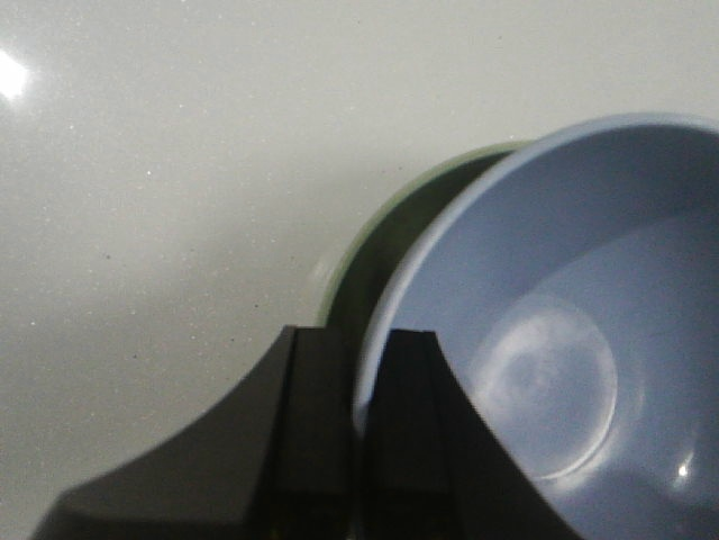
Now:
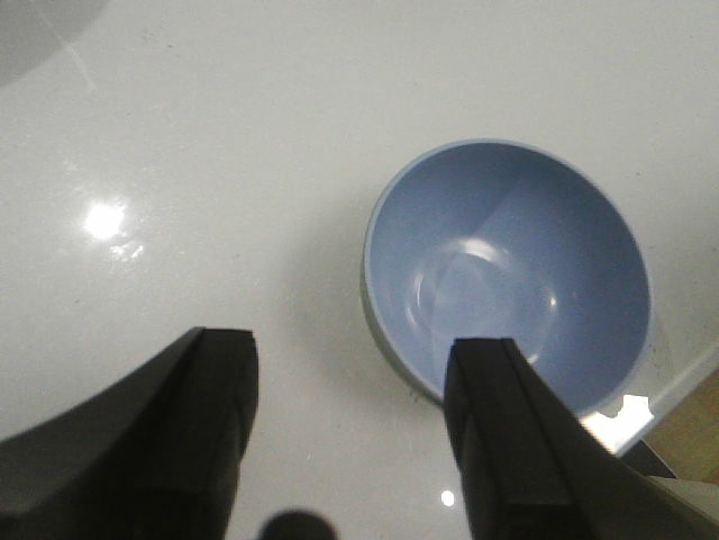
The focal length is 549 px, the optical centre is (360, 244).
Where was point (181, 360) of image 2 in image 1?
on the gripper
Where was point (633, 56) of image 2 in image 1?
out of view
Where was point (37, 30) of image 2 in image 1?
out of view
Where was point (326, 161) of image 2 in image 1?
[272, 105]
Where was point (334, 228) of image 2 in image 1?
[276, 222]
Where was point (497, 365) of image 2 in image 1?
on the gripper
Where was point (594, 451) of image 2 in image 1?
on the gripper
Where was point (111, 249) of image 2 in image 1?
out of view
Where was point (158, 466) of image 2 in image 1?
on the gripper
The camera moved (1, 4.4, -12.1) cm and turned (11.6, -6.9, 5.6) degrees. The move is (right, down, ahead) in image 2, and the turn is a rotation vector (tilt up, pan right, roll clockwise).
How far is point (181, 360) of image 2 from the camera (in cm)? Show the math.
In image 1: it moves with the camera, so can't triangulate
Depth ≈ 9.8 cm
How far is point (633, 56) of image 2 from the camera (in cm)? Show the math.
In image 1: out of view, so can't triangulate
Depth ≈ 35.6 cm
